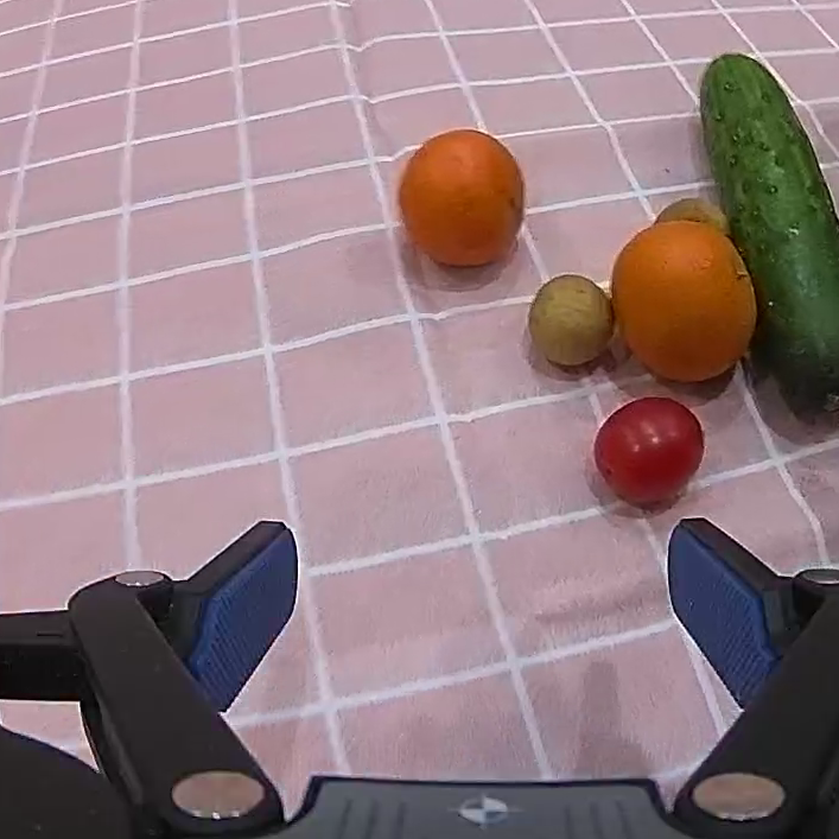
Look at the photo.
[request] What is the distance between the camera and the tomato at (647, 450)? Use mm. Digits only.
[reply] 227
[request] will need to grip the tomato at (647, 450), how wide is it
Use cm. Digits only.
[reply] 2.8
